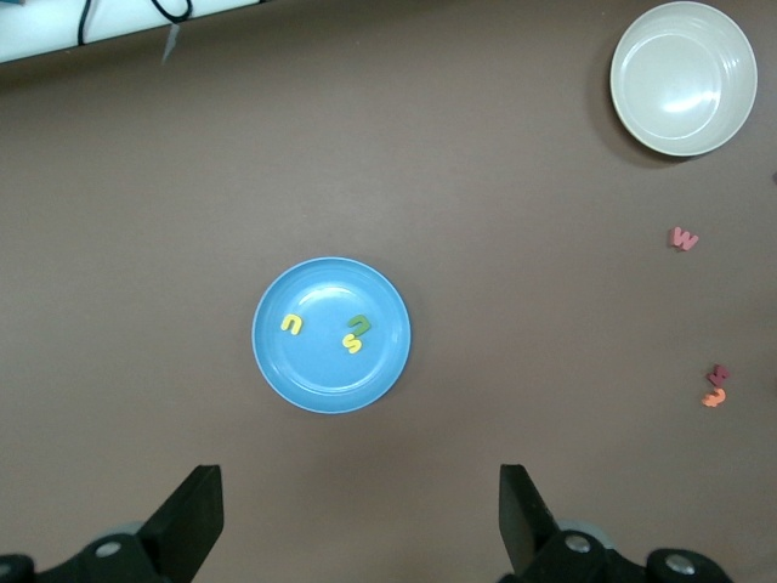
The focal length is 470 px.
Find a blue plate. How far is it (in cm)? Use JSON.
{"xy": [330, 364], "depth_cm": 60.7}
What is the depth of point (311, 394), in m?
0.601
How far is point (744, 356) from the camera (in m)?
0.650
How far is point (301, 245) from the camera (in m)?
0.608
